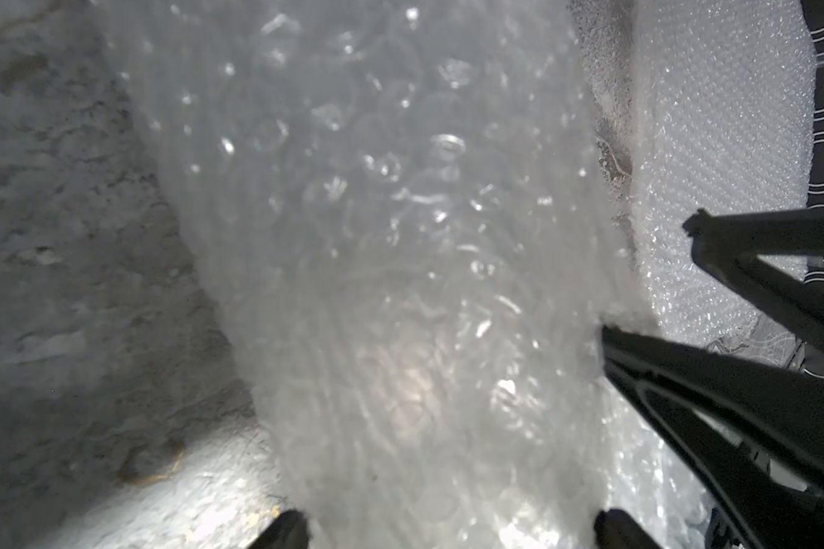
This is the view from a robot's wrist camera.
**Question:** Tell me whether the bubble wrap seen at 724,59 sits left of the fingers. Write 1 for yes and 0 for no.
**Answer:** 0

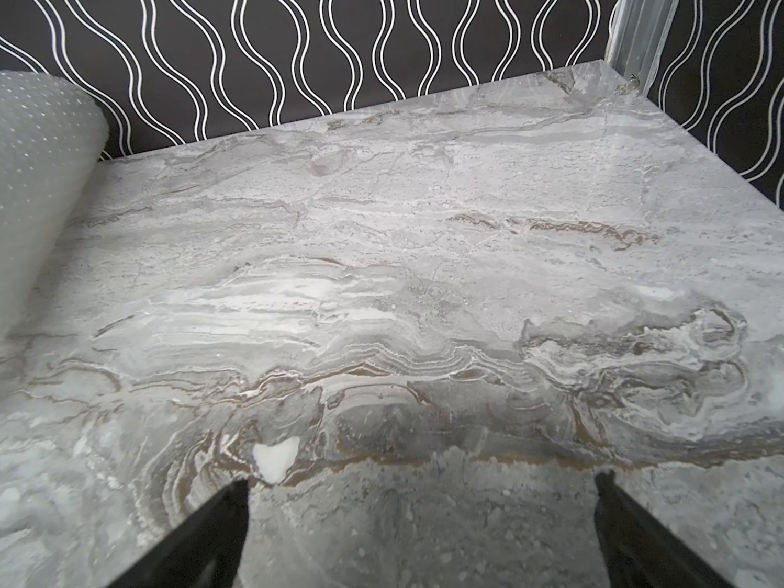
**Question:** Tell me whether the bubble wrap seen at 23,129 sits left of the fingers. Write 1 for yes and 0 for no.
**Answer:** 1

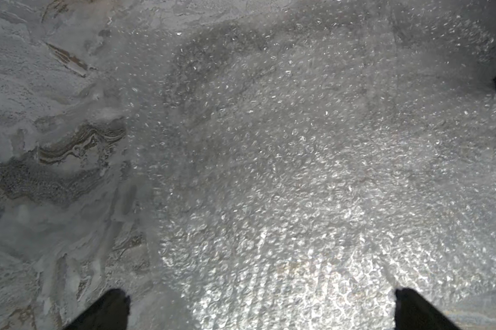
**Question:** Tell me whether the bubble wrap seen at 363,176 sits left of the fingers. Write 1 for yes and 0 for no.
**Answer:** 0

